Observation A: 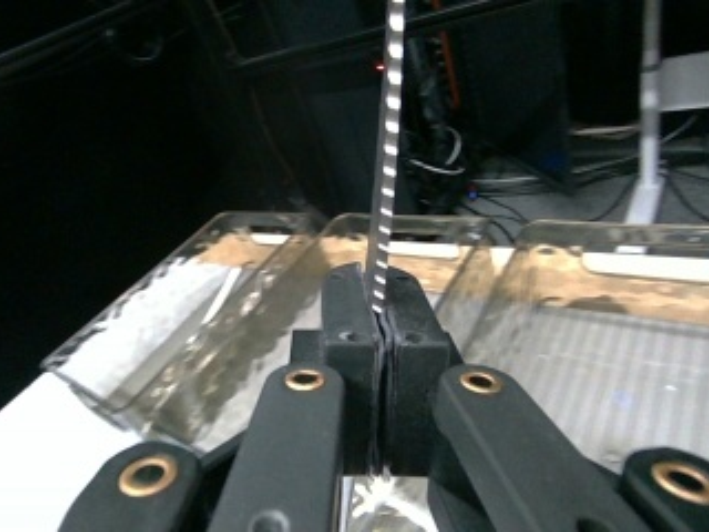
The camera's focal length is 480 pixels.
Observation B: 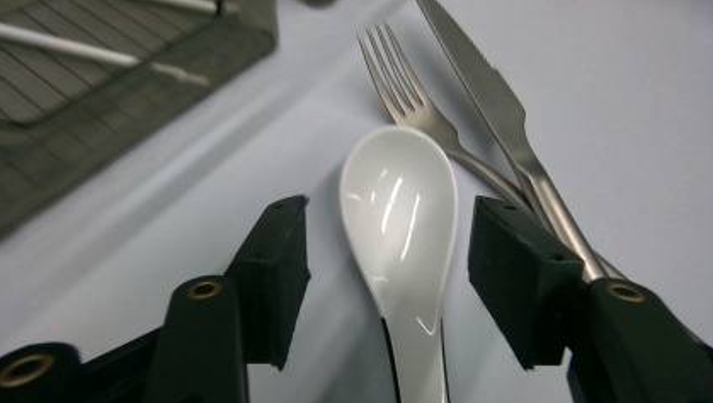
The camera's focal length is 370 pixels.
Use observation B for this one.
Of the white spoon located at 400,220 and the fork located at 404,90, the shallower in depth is the white spoon.
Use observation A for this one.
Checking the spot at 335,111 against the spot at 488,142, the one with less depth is the spot at 335,111.
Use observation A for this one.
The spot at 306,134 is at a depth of 151 cm.
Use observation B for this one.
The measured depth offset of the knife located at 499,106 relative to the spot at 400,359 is 4 cm.
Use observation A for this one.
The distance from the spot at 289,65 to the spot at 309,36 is 11 cm.
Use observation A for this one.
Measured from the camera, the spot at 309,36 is 134 cm away.
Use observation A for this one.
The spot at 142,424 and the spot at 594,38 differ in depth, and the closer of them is the spot at 142,424.
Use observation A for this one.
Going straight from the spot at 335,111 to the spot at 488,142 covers 72 cm.
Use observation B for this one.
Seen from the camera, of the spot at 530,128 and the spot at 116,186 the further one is the spot at 530,128.
